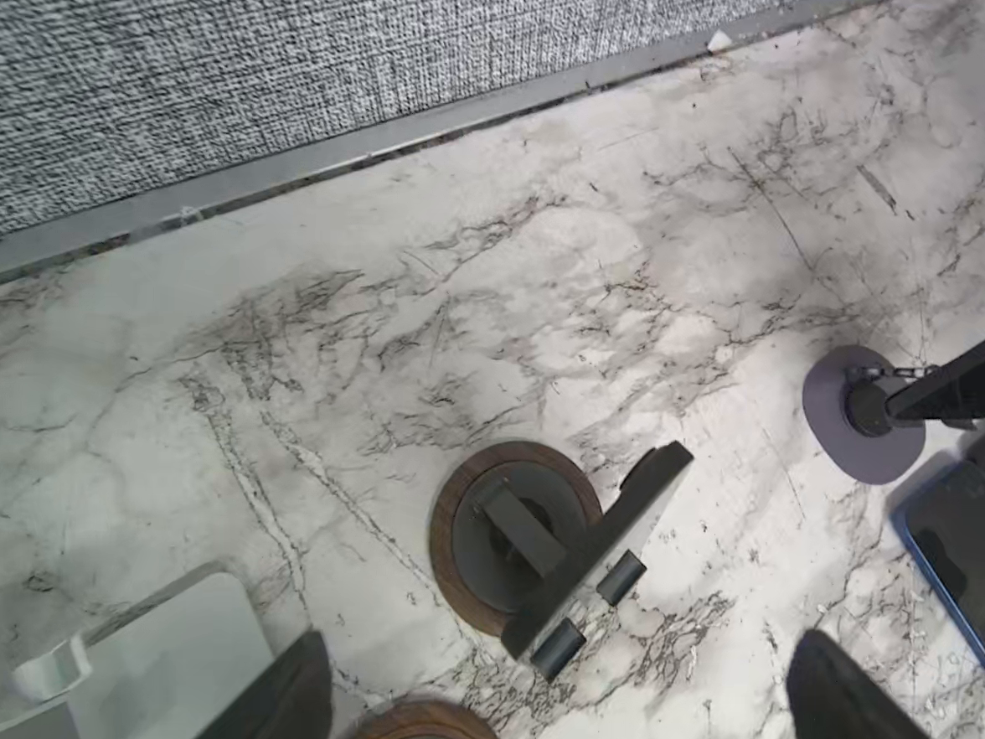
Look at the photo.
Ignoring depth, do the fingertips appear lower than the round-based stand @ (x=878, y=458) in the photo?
Yes.
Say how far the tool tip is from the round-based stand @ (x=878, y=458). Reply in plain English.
Straight-line range from the fingertips to the round-based stand @ (x=878, y=458): 0.334 meters.
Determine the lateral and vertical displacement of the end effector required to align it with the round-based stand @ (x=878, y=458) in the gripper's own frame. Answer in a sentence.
The sideways and vertical offset from the gripper's axis to the round-based stand @ (x=878, y=458) is 0.207 meters right and 0.133 meters down.
